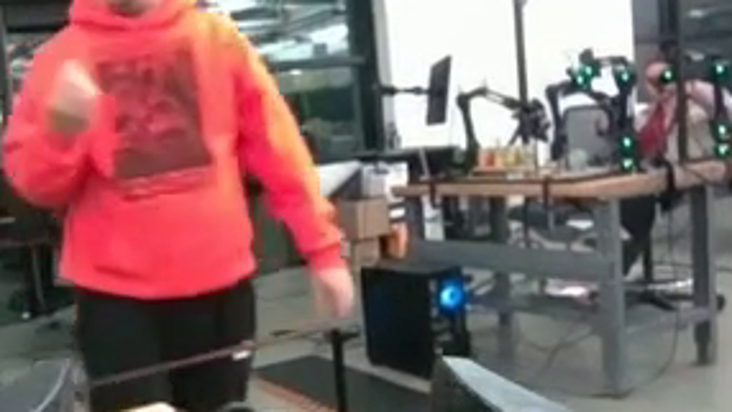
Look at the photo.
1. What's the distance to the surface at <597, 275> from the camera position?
roughly 3214 millimeters
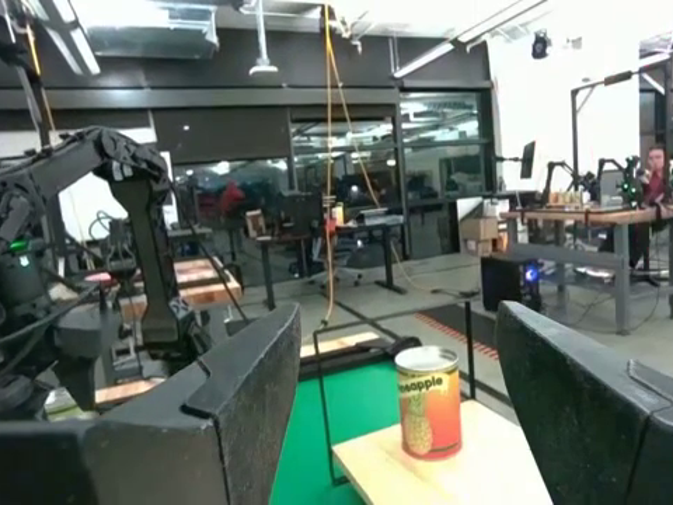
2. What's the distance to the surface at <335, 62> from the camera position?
roughly 4786 millimeters
